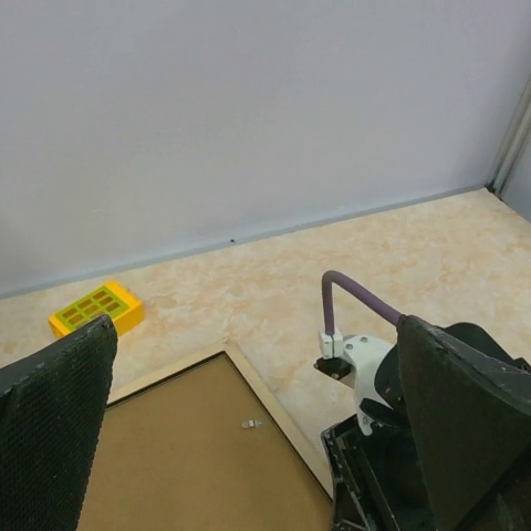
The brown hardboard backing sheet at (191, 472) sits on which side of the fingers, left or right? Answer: left
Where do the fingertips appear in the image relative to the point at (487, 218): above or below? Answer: Below
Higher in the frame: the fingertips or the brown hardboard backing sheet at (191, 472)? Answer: The fingertips
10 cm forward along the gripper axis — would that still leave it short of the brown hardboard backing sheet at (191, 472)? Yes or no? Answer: No
